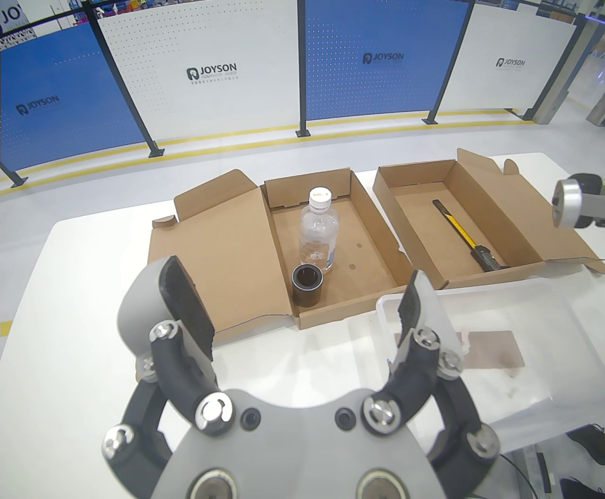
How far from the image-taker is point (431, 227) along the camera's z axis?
1.675ft

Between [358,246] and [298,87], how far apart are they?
7.195 feet

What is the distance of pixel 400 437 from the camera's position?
2.24 inches

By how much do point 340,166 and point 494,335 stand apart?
1.902m

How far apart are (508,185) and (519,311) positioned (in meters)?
0.355

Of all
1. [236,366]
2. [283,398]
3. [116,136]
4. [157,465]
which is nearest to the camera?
[157,465]

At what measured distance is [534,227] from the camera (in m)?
0.445

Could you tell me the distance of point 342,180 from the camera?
534 mm

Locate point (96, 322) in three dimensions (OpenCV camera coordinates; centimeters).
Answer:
(-37.7, 11.6, 40.2)

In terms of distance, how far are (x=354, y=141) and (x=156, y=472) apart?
2.572 m

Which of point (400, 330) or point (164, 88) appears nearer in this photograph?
point (400, 330)

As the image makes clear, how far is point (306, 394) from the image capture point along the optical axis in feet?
1.105

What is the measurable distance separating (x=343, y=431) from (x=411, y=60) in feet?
9.495

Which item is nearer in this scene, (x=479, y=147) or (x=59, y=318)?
(x=59, y=318)

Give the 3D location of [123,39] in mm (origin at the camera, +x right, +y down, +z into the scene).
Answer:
(-1300, -1638, 1504)

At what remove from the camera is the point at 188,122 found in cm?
208.5

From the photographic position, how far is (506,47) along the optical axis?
6.330 feet

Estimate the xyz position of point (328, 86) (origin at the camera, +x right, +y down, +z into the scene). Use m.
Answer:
(0.281, -1.630, 2.063)

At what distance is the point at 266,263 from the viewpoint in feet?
1.290

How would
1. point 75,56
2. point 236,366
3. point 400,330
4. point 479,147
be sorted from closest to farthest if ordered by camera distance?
point 236,366, point 400,330, point 75,56, point 479,147

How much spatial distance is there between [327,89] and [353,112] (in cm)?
38.0

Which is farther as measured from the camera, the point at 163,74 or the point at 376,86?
the point at 376,86

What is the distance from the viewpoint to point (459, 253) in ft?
1.544
